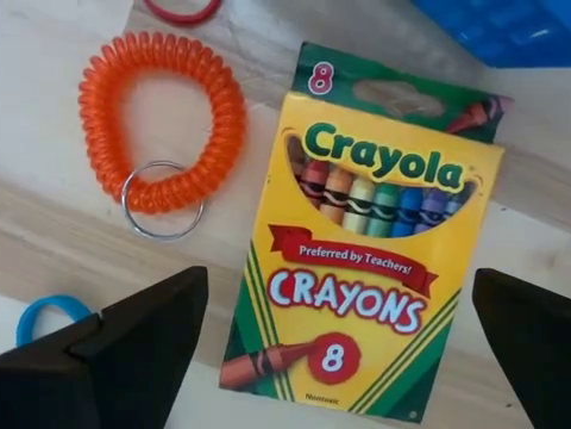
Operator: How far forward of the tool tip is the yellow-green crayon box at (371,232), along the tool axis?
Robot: Approx. 1.7 centimeters.
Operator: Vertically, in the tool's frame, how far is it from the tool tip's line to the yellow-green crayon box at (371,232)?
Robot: It's 0.8 centimeters up.
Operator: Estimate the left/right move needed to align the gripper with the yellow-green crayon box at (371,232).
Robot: Looks like 1.0 centimeters to the right.
